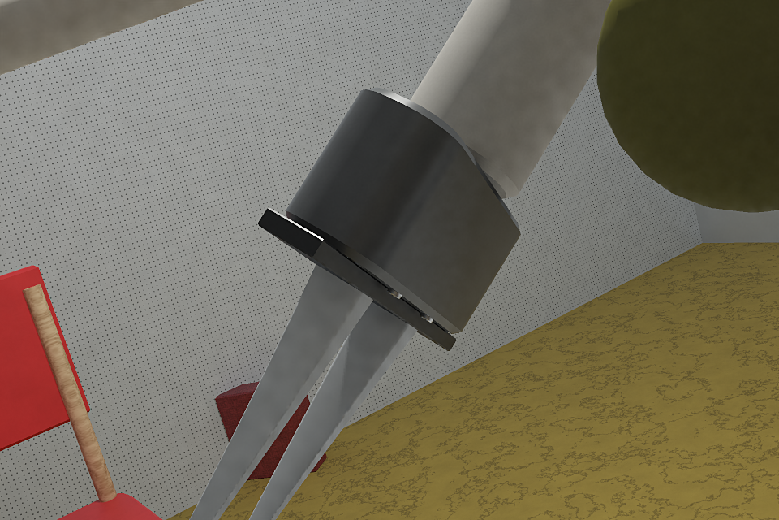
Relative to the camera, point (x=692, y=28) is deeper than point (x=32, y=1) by 31 mm.
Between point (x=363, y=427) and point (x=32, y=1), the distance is 2655 mm.
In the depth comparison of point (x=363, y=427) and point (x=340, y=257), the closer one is point (x=340, y=257).
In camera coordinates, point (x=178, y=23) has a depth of 2479 mm.
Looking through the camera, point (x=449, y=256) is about 301 mm away.
